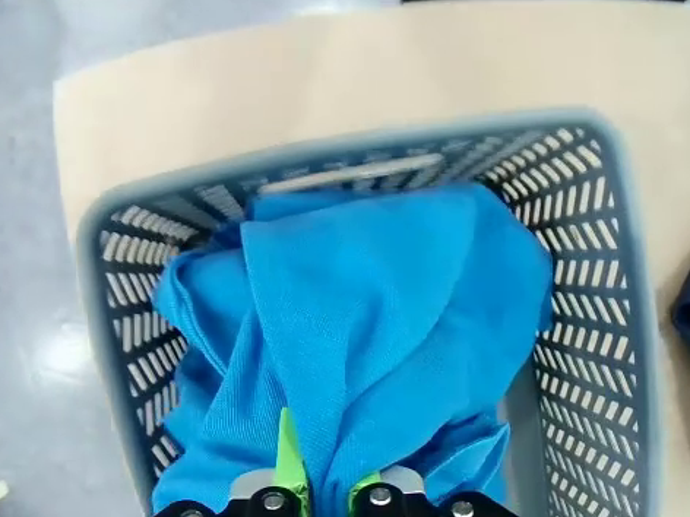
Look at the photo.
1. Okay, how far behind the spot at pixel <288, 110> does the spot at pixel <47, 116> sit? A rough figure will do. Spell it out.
eighty-one centimetres
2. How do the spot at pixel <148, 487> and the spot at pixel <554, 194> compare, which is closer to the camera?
the spot at pixel <148, 487>
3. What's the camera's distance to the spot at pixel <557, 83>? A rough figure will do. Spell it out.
thirty-two centimetres
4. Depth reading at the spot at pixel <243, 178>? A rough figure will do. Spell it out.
twenty centimetres
